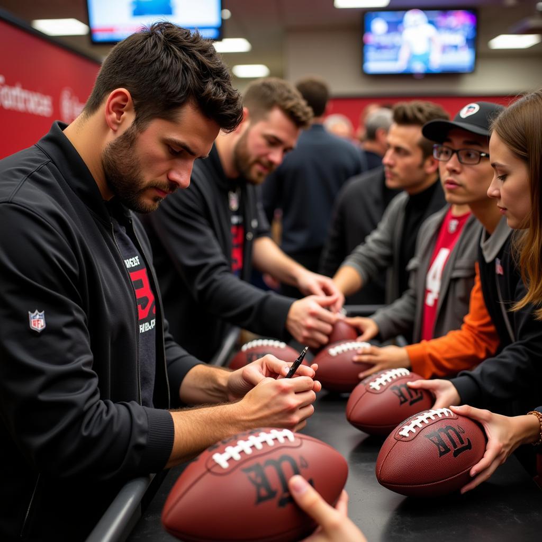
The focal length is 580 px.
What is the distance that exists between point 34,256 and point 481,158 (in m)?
1.51

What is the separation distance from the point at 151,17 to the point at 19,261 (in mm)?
2773

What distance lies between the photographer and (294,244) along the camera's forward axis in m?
4.52

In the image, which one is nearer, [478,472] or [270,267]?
[478,472]

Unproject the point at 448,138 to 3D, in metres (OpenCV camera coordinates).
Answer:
(0.64, -0.48, 2.11)

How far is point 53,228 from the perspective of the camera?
1172mm

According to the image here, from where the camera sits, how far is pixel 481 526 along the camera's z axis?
1186mm

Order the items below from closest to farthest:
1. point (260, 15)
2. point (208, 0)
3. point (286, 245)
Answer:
point (208, 0) → point (286, 245) → point (260, 15)

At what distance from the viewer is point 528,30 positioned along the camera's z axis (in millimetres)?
5633

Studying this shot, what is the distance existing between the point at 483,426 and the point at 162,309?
898mm

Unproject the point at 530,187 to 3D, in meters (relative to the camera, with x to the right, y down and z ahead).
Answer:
(0.67, -0.22, 1.51)

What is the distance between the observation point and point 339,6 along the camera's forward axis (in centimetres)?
833

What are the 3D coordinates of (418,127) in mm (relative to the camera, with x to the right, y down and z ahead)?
(730, -709, 2885)

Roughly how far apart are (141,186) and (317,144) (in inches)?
123

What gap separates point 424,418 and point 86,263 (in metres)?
0.85

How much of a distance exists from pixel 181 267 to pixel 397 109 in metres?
1.42

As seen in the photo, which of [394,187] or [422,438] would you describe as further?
[394,187]

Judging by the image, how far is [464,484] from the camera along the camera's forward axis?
51.8 inches

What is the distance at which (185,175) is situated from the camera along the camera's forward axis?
1485 mm

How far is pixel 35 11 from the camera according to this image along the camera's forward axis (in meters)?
8.95

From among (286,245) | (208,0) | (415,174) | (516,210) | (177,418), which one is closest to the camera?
(177,418)

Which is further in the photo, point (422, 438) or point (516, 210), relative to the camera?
point (516, 210)

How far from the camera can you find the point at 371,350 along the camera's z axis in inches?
76.9
